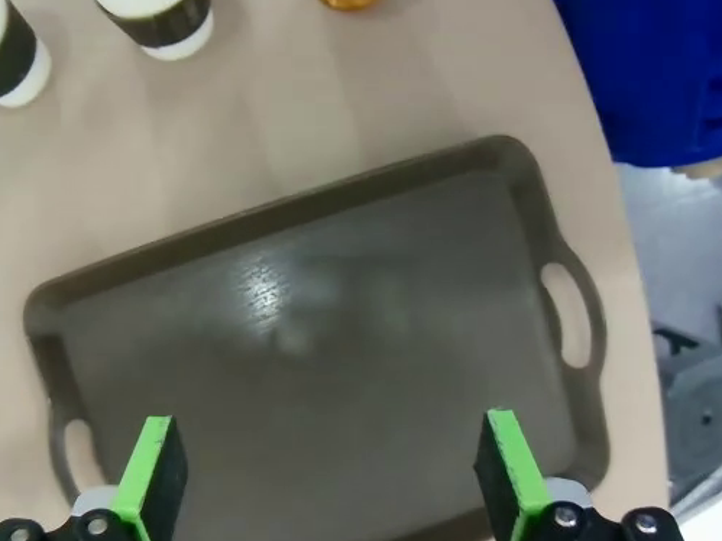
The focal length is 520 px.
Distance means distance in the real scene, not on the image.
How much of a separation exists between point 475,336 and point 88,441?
0.30 m

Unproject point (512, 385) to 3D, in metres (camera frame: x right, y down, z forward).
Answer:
(0.117, 0.088, 0.386)

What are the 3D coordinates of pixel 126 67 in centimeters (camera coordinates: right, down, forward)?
(-17.8, -15.7, 35.5)

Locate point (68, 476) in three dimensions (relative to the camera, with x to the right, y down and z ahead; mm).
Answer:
(-206, 146, 312)

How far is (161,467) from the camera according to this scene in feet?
0.36

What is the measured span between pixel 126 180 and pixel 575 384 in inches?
14.75

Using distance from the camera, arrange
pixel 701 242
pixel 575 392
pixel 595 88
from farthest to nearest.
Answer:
1. pixel 701 242
2. pixel 595 88
3. pixel 575 392

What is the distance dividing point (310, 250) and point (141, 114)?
16.4 cm

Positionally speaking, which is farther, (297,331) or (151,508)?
(297,331)

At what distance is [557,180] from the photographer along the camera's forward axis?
393mm

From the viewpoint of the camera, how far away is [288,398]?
36.7 cm

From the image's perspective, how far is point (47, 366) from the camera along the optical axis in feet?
1.07

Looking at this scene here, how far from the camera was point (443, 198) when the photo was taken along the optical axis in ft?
1.24

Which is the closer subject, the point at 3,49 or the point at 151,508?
the point at 151,508

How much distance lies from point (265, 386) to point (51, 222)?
20.5 cm

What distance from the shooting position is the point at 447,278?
379mm

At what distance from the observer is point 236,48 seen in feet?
1.20

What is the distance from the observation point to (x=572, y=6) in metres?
0.40

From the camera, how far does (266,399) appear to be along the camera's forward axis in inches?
14.36

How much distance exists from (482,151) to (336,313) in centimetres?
15.6

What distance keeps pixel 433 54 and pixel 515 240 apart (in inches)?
6.18

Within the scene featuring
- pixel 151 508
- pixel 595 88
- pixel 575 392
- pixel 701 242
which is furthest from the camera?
pixel 701 242

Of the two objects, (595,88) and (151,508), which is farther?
(595,88)
